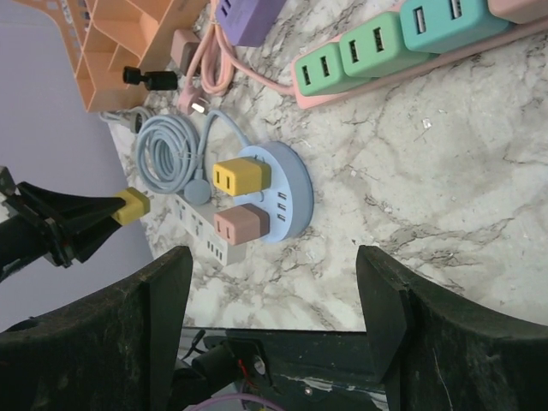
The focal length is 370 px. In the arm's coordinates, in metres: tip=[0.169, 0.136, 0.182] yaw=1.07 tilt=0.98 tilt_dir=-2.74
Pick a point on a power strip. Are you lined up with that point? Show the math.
Power strip: pixel (194, 216)
Going straight down, the gripper lands at: (469, 179)
Error right in the picture ≈ -0.359 m
Error up in the picture ≈ -0.119 m
Picture right, in the arm's axes = (cos(yaw), sin(yaw)) = (cos(1.07), sin(1.07)) = (0.480, 0.877)
Picture up, in the arm's axes = (-sin(yaw), cos(yaw)) = (-0.877, 0.480)
Move = error right · picture right + error up · picture up = -0.359 · (0.480, 0.877) + (-0.119) · (-0.877, 0.480) = (-0.068, -0.372) m
Goal = tip + move = (0.169, 0.136) + (-0.068, -0.372) = (0.101, -0.236) m
Length of the move = √((-0.068)² + (-0.372)²) = 0.378 m
Lined up (within 0.02 m)? 0.378 ≥ 0.02, so no
